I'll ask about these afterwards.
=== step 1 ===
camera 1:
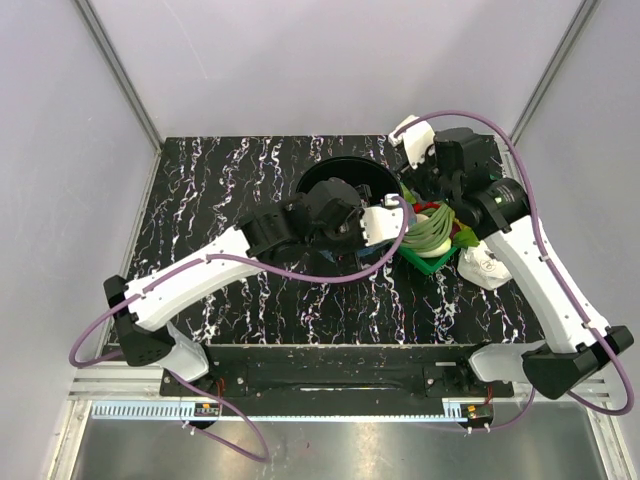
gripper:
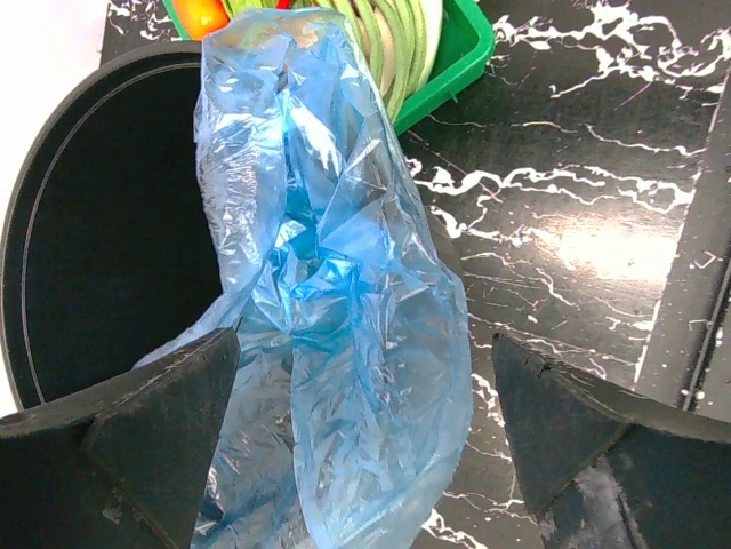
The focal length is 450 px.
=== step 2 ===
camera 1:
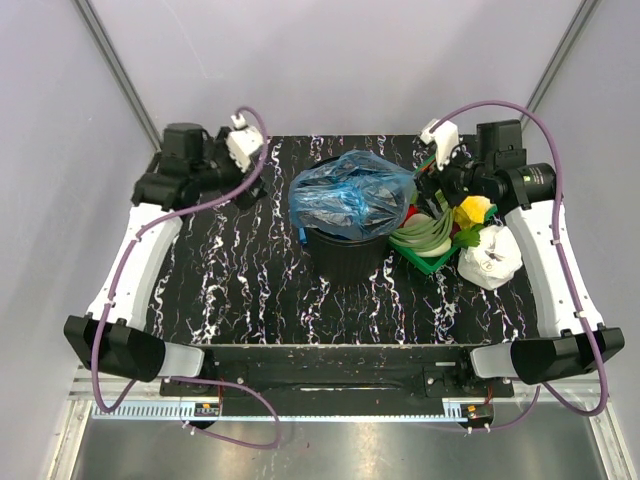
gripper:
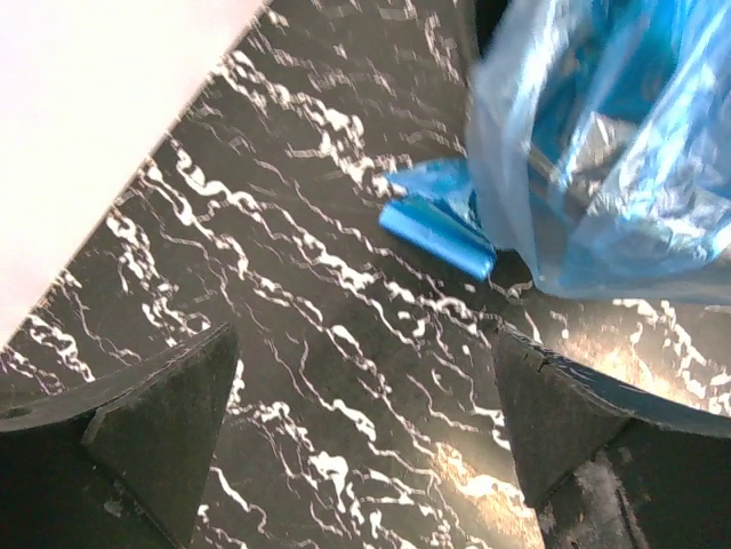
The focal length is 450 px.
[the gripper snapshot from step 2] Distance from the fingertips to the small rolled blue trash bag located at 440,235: 28.4 cm.
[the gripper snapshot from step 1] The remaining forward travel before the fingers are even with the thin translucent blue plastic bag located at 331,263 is 3.1 cm.
